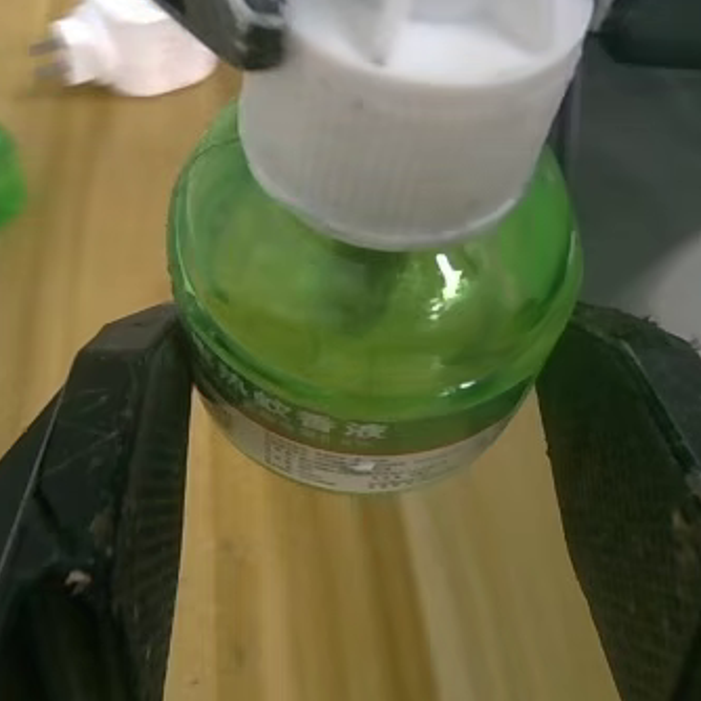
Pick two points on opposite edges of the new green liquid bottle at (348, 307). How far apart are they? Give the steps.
Actual span ≈ 3.7 cm
Edge pixels: (173, 281), (555, 338)
Span in the image = √((555 - 173)² + (338 - 281)²) = 386 px
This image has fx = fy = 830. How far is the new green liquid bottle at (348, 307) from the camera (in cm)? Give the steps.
Distance from the camera = focal length × actual span / span in the image = 830 × 3.7 / 386 = 8.0 cm
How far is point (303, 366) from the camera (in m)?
0.074
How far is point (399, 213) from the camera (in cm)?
6.3
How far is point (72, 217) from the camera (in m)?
0.317
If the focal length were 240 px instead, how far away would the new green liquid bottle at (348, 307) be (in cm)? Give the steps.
Distance from the camera = focal length × actual span / span in the image = 240 × 3.7 / 386 = 2.3 cm
